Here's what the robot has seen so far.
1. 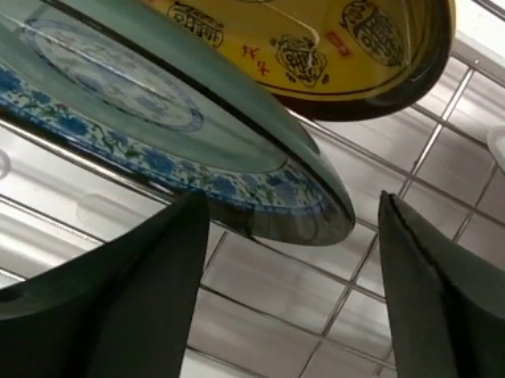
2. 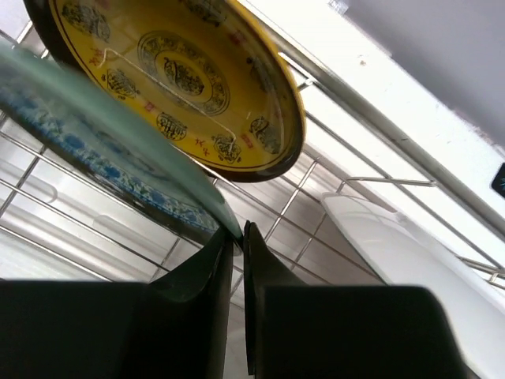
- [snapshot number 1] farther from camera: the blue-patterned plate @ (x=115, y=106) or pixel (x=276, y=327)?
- Pixel (x=276, y=327)
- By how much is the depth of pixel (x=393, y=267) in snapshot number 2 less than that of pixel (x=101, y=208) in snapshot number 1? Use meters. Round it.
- 0.11 meters
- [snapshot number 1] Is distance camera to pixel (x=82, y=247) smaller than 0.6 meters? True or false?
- True
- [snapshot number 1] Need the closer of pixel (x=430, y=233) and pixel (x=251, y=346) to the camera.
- Pixel (x=430, y=233)
